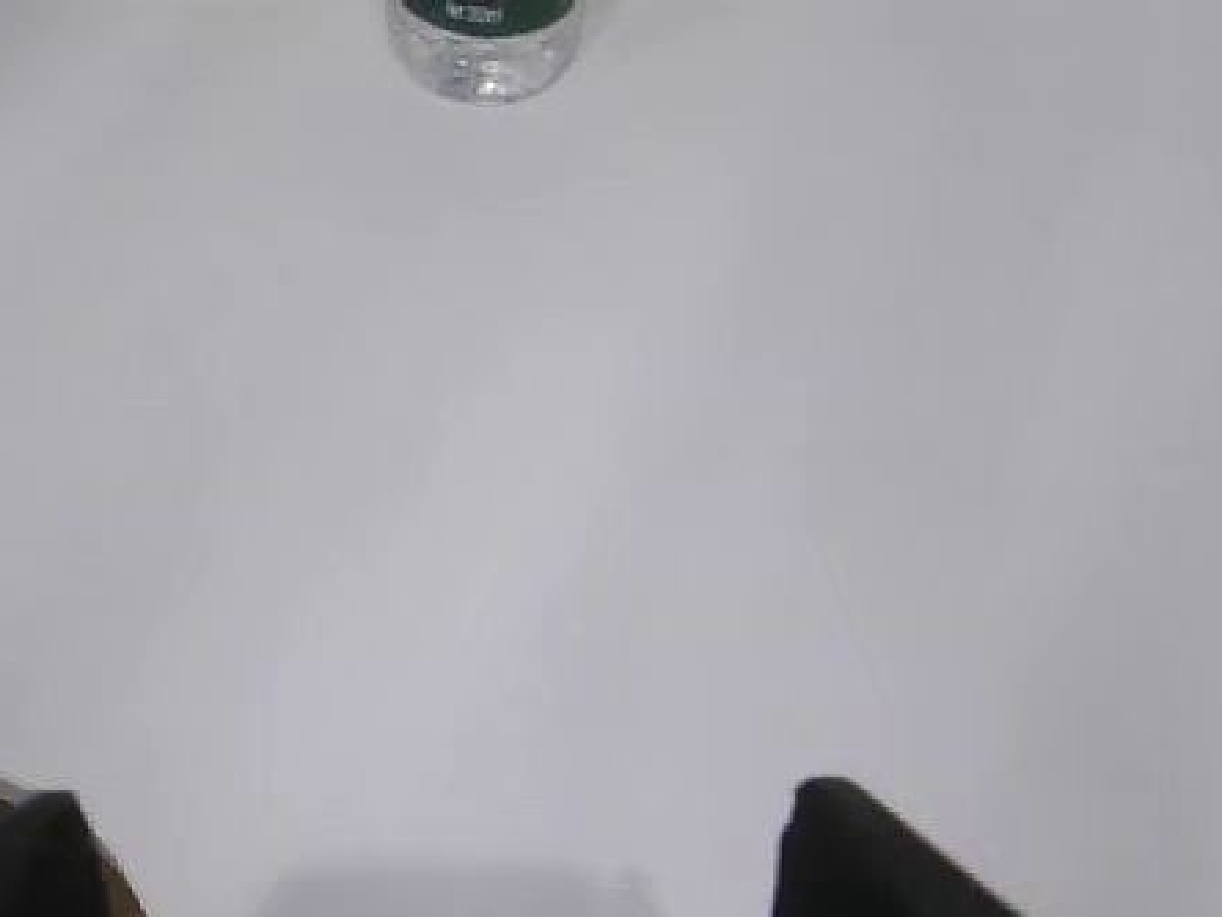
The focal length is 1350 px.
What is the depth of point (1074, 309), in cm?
36.4
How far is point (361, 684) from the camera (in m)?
0.297
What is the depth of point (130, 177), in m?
0.377
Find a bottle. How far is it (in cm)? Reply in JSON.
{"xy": [488, 53], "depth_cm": 40.7}
